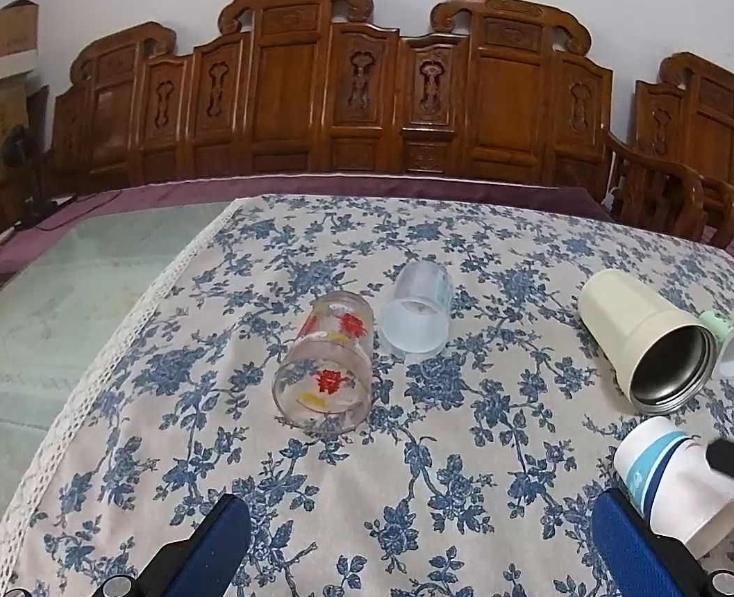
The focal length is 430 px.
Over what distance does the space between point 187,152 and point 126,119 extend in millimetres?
337

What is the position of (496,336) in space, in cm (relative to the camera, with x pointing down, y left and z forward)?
(3.3, -12.1, 38.5)

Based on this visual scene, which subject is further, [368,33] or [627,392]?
[368,33]

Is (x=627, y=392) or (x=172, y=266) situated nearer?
(x=627, y=392)

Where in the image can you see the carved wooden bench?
(353, 103)

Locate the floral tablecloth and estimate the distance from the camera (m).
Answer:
[423,529], 0.221 m

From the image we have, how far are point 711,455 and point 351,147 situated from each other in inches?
51.22

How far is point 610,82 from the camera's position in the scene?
114.0 cm

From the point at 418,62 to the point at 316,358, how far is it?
125.2 centimetres

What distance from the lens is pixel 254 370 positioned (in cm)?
34.4

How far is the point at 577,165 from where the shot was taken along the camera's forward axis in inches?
48.68

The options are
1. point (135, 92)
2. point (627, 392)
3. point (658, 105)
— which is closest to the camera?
point (627, 392)

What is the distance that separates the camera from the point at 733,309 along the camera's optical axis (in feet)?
1.519

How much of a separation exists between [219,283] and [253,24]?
1.207 m

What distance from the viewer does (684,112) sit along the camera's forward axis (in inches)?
43.86

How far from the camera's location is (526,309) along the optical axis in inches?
16.60

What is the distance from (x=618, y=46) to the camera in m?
1.111

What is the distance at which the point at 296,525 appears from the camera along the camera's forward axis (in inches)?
8.78

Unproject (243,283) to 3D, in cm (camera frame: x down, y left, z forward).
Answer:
(-2.1, 14.1, 47.5)
